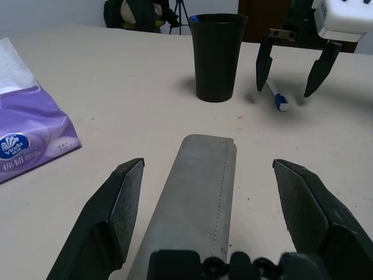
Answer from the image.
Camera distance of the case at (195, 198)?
0.184 m
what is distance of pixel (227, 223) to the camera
0.169 m
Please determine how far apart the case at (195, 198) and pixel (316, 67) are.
0.254 m
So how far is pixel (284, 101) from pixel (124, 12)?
1.516 m
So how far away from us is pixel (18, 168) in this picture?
0.234 m
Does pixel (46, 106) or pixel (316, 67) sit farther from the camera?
Pixel (316, 67)
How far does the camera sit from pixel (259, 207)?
0.207 m
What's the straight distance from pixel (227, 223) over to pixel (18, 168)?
0.217 m
